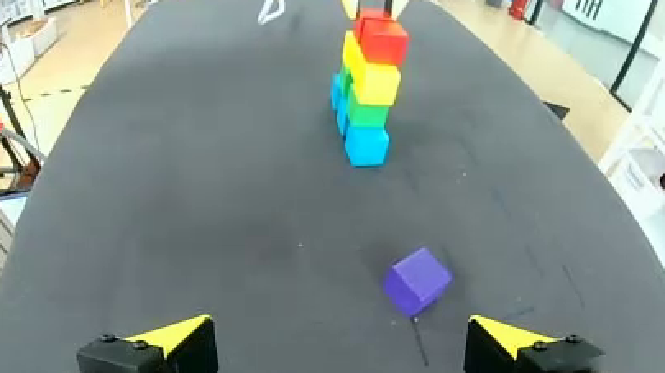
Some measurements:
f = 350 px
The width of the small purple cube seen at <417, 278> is 4 cm.
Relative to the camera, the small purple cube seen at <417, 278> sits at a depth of 21 cm.
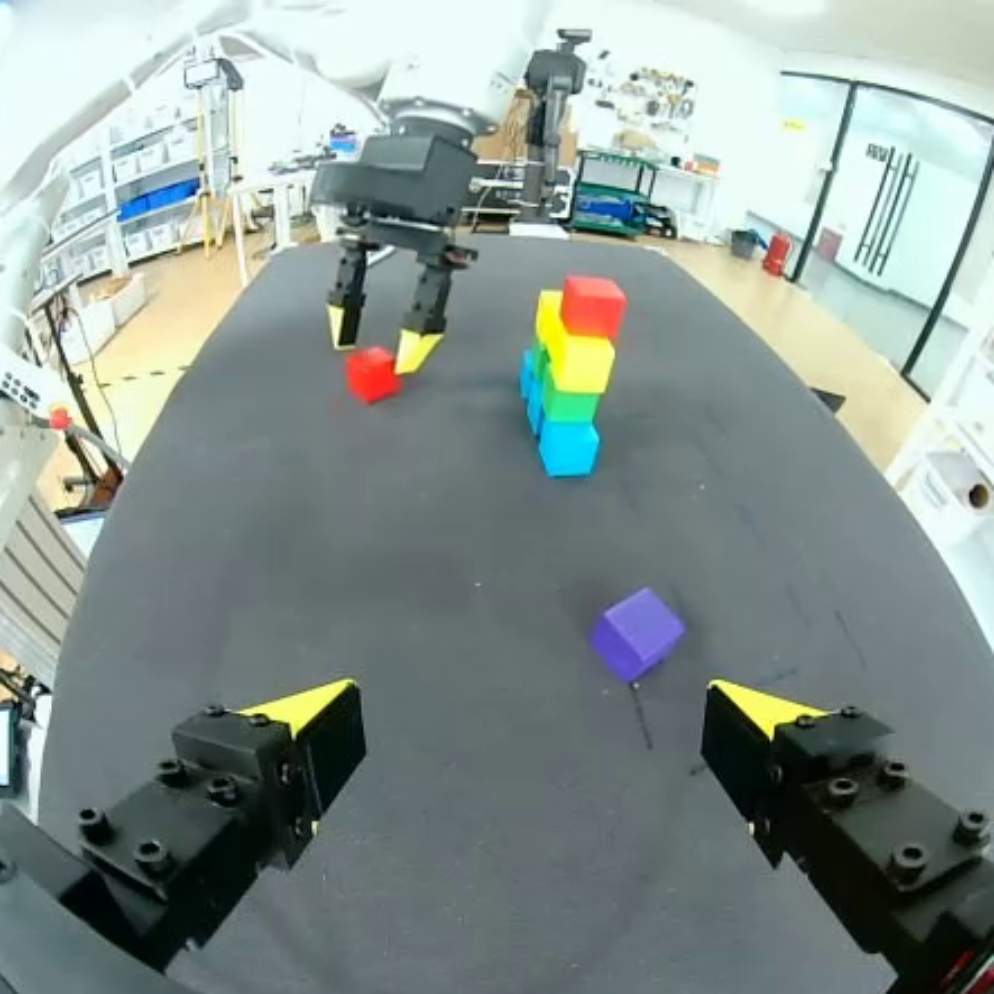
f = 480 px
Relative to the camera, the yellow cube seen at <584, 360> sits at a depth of 27 cm.
